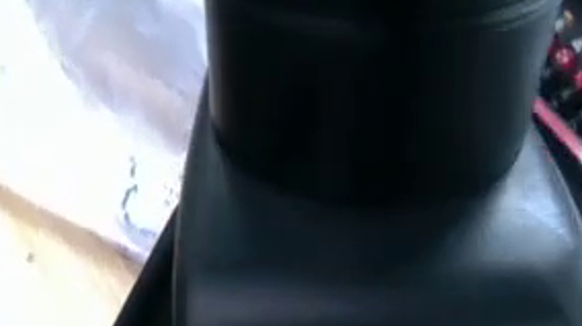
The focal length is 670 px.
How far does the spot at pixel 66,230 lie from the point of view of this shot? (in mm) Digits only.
373
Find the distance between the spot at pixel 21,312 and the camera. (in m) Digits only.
0.301
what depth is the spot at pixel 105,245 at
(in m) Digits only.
0.393
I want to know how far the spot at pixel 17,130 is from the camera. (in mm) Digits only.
369
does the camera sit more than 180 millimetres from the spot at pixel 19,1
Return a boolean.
True
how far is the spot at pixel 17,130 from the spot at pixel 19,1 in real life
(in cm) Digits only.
8.9
